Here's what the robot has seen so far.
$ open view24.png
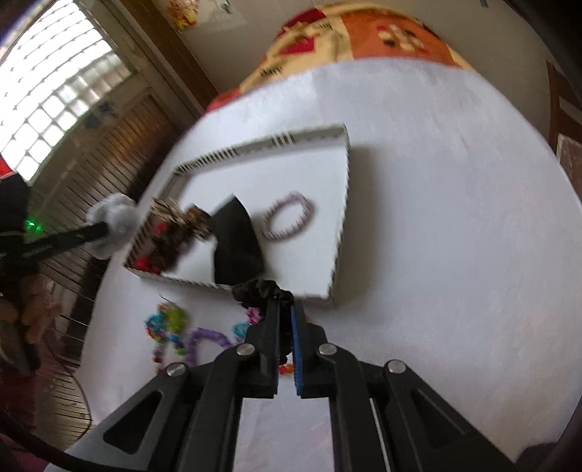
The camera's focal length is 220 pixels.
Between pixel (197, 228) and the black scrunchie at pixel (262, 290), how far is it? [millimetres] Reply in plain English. The actual distance between the black scrunchie at pixel (262, 290) and pixel (197, 228) is close to 208 millimetres.
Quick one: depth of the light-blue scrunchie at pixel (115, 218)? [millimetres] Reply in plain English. From the lens, the light-blue scrunchie at pixel (115, 218) is about 198 millimetres away.
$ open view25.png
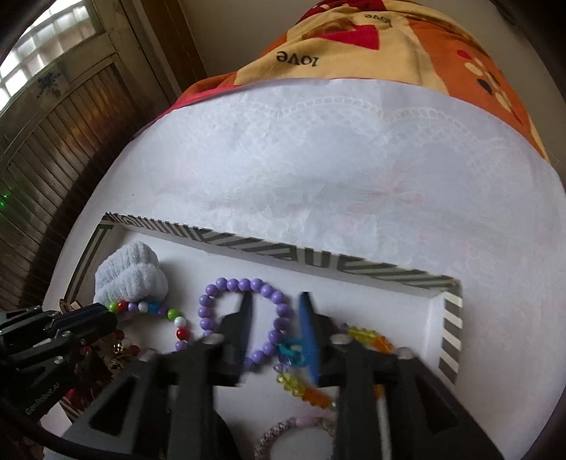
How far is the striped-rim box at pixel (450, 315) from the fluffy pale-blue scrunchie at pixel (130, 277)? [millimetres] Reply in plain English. The estimated distance from the fluffy pale-blue scrunchie at pixel (130, 277) to the striped-rim box at pixel (450, 315) is 221 millimetres.
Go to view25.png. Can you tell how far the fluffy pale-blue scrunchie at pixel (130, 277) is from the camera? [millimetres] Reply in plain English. The camera is separated from the fluffy pale-blue scrunchie at pixel (130, 277) by 136 millimetres.
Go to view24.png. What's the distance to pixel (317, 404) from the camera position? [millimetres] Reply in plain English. In camera coordinates, pixel (317, 404) has a depth of 146 millimetres.
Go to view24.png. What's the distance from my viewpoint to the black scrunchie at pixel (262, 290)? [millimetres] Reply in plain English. The camera is separated from the black scrunchie at pixel (262, 290) by 125 millimetres.
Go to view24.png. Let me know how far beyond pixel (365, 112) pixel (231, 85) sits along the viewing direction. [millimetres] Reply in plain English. How much farther pixel (231, 85) is than pixel (365, 112) from the camera: 396 millimetres.
